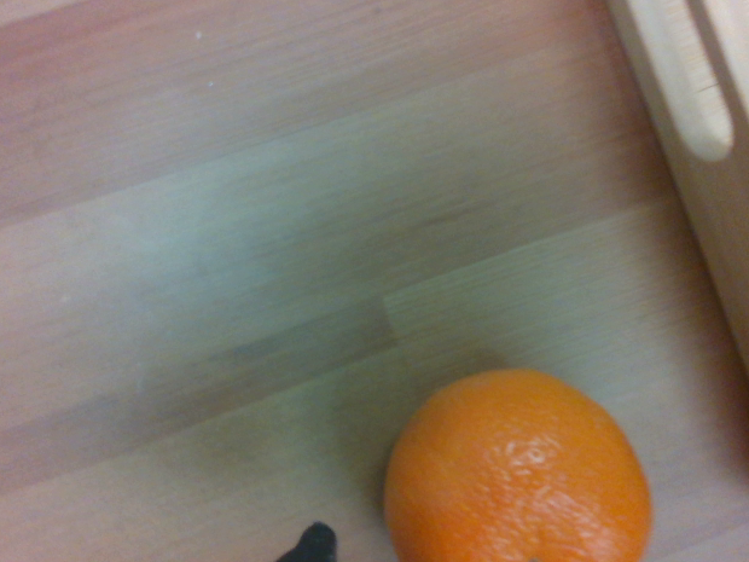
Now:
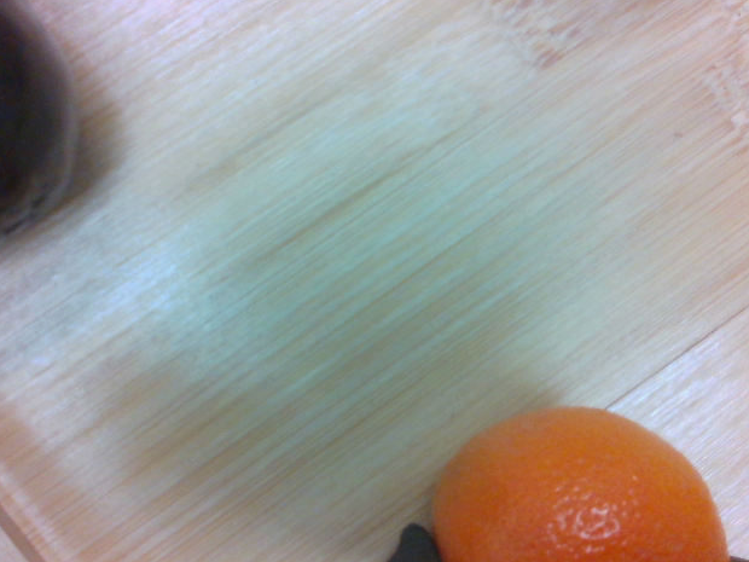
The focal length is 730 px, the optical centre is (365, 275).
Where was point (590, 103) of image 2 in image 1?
out of view
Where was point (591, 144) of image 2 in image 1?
out of view
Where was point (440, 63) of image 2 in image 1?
out of view
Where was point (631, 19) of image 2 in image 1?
out of view
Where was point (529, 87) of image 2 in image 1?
out of view
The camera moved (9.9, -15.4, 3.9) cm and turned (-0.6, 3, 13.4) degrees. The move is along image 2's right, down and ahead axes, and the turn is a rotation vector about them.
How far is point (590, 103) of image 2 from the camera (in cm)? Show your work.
Match in image 1: out of view, so can't triangulate
Depth by eye ≈ 13.6 cm
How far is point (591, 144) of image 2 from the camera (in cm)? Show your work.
Match in image 1: out of view, so can't triangulate
Depth by eye ≈ 13.7 cm
